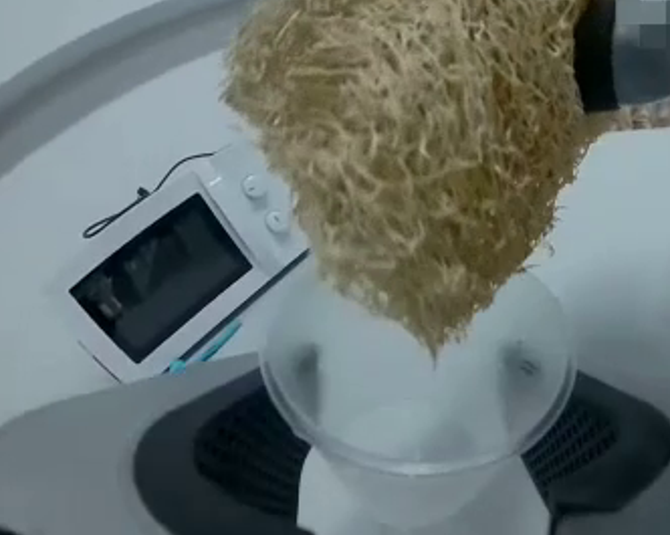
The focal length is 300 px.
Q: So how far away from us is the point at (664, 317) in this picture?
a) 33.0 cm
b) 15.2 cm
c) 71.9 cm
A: b
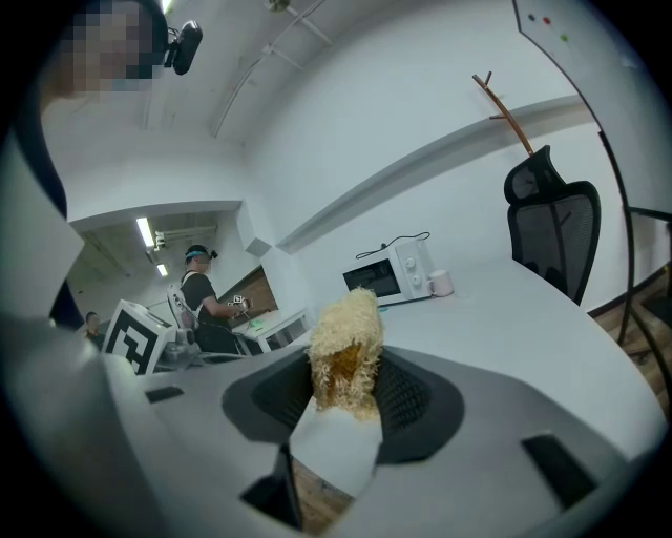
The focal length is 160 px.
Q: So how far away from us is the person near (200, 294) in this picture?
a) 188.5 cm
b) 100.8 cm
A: b
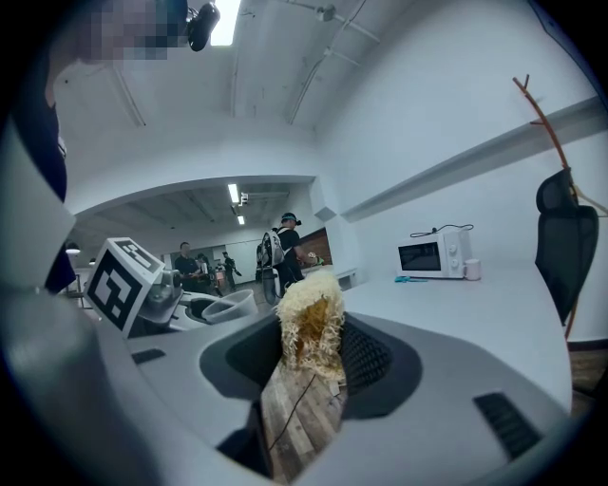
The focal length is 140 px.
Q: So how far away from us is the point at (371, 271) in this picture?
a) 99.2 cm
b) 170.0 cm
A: b
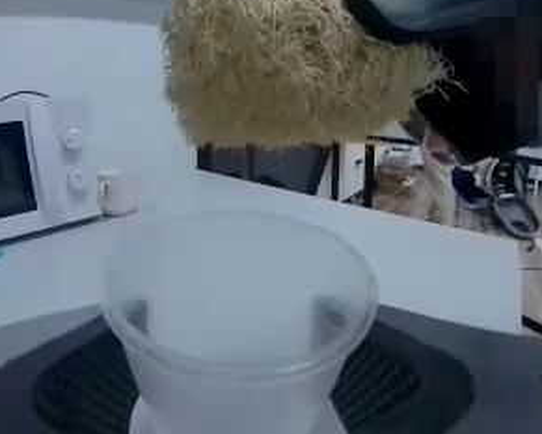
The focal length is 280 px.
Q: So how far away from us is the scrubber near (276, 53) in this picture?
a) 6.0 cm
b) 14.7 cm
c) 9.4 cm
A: a
